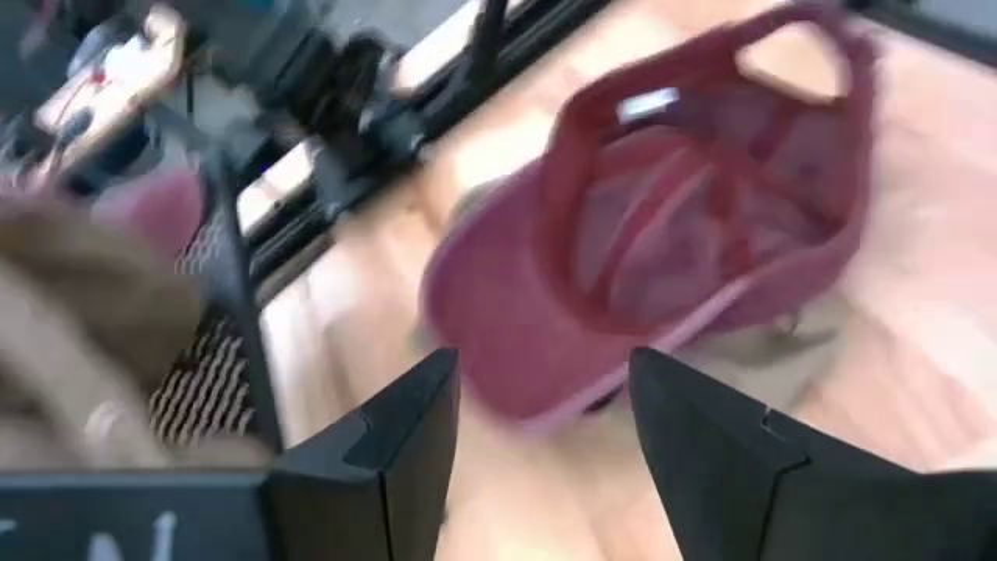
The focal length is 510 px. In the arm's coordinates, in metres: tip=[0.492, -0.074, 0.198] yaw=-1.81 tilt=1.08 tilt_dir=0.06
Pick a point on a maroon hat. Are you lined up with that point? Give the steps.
Maroon hat: pixel (684, 218)
Where the gripper would land if lowered straight down: (720, 532)
Offset right in the image ≈ 0.030 m (measured in the arm's xy plane; from this camera angle, the point appears left of the landing spot)
Offset up in the image ≈ 0.147 m
Image right, in the arm's axes = (cos(yaw), sin(yaw)) = (cos(-1.81), sin(-1.81)) = (-0.237, -0.972)
Image up, in the arm's axes = (-sin(yaw), cos(yaw)) = (0.972, -0.237)
Move = offset right × image right + offset up × image up = 0.030 × (-0.237, -0.972) + 0.147 × (0.972, -0.237) = (0.136, -0.064) m
New position = tip + move = (0.492, -0.074) + (0.136, -0.064) = (0.628, -0.138) m
Distance to move = √(0.136² + (-0.064)²) = 0.150 m
Lined up (within 0.02 m)? 0.150 ≥ 0.02, so no
